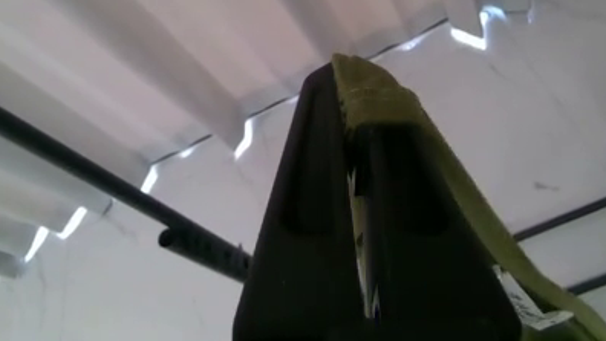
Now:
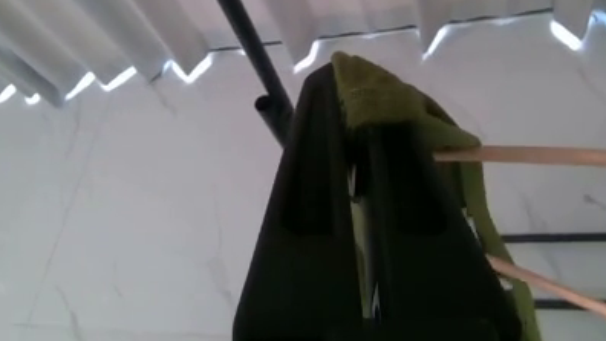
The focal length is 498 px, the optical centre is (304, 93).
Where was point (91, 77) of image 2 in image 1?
[44, 231]
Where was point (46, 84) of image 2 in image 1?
[0, 257]
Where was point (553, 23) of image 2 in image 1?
[452, 30]
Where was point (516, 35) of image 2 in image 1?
[425, 52]
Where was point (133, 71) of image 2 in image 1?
[83, 210]
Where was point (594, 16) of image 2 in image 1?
[486, 11]
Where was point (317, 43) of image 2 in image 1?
[249, 122]
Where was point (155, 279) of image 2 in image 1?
out of view
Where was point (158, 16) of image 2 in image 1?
[86, 152]
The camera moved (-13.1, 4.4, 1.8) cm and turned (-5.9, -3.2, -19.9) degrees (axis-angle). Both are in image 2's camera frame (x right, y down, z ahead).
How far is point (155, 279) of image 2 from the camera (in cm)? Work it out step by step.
In image 1: out of view, so can't triangulate
Estimated depth ≈ 133.7 cm
